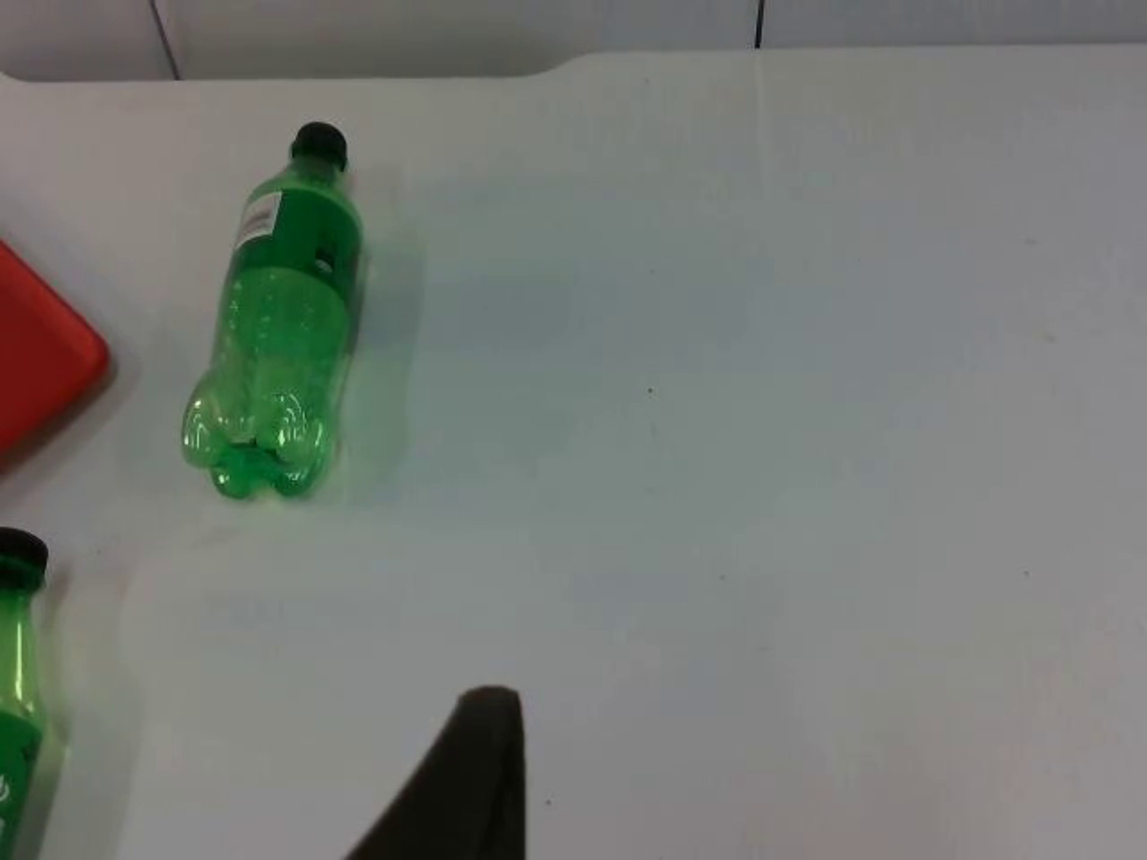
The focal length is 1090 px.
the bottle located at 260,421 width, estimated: 5.9 cm.
